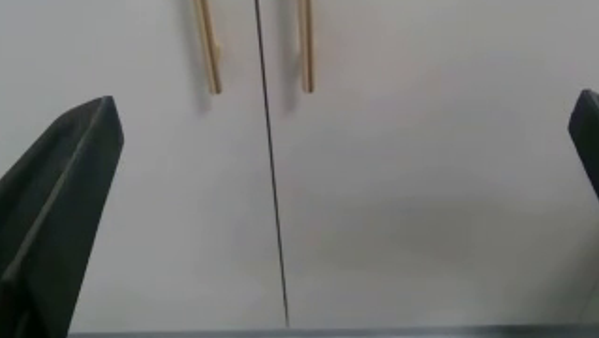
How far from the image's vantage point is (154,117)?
55.8cm

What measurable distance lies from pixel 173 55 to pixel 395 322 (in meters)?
0.494

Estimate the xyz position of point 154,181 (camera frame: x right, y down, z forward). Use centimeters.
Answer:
(-14.8, 1.2, 62.1)

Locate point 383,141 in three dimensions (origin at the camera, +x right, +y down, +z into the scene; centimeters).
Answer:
(7.9, -2.7, 58.5)

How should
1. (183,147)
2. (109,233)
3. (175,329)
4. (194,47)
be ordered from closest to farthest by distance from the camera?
(194,47)
(183,147)
(109,233)
(175,329)

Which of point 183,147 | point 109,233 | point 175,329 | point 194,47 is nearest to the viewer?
point 194,47

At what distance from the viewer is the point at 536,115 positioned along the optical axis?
22.25 inches

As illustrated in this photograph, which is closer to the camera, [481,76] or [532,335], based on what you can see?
[481,76]

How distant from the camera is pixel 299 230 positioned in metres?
0.681

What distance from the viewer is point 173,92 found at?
0.538 metres

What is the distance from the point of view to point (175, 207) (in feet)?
2.134

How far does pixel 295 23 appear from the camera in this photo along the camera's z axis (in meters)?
0.487

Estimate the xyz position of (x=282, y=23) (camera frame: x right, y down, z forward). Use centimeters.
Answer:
(-1.5, -11.7, 48.6)

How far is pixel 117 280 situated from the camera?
74.4 cm

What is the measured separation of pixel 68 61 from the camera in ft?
1.675

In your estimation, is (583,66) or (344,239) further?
(344,239)

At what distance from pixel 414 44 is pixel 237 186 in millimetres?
235

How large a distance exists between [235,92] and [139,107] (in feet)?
0.292

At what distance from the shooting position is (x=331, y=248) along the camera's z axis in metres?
0.708

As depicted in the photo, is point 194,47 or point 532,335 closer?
point 194,47

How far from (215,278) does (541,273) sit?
400 mm

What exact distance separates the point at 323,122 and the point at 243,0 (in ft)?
0.481

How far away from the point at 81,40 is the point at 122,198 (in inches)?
7.78
